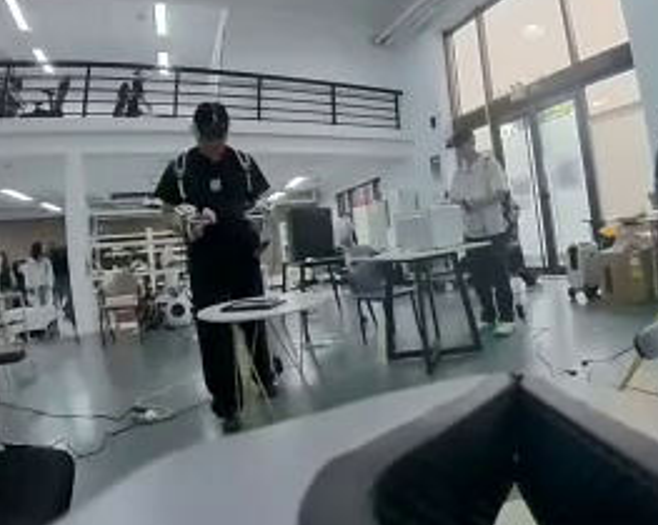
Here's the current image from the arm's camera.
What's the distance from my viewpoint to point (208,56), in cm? 755.9 cm.
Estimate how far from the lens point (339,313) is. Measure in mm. It's roughly 4562 mm from the lens.
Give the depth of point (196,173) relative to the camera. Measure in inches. About 81.2 in.
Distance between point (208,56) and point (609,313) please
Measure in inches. About 329.0 in, straight-line.
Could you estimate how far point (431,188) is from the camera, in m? About 6.095 m from the camera.
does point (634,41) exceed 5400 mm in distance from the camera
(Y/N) N
